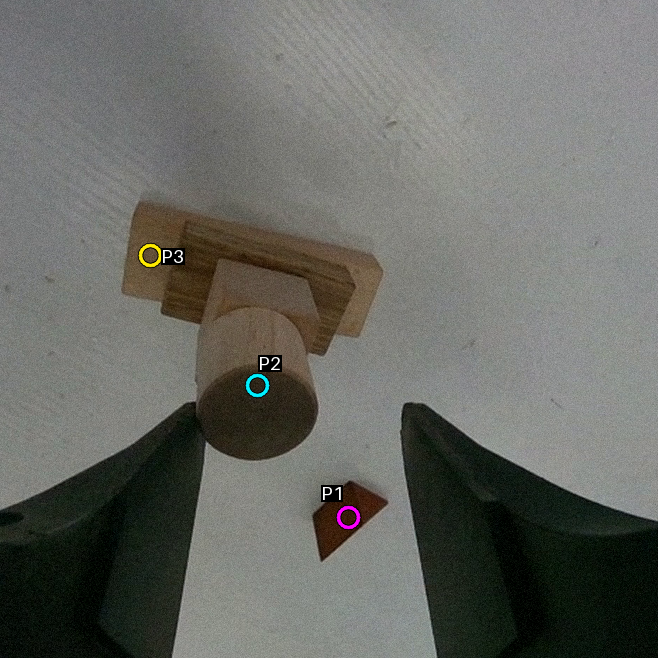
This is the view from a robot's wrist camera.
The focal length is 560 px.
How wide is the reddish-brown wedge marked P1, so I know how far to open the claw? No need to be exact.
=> Around 21 millimetres
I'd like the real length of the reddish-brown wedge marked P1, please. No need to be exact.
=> Around 35 millimetres
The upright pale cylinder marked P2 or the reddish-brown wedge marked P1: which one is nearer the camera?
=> The upright pale cylinder
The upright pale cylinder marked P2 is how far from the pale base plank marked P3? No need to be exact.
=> Around 84 millimetres
